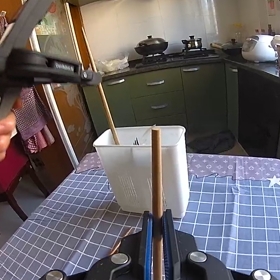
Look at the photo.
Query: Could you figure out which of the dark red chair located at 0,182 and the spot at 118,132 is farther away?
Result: The dark red chair located at 0,182.
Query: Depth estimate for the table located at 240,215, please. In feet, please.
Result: 1.1 feet.
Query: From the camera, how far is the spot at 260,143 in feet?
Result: 4.1 feet.
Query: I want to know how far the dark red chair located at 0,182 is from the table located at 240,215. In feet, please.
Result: 4.5 feet.
